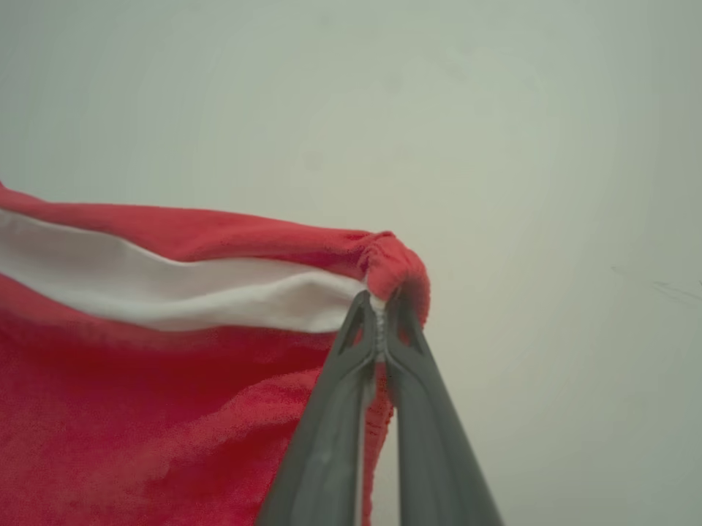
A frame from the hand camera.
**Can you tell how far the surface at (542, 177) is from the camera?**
It's 418 millimeters away.

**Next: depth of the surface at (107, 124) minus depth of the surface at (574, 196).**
It's 197 millimeters farther away.

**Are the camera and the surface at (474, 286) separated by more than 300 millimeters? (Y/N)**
Y

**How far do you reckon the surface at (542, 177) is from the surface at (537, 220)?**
~53 millimeters

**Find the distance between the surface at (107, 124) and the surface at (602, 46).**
roughly 703 millimeters

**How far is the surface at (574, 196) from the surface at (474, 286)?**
It comes to 158 millimeters.

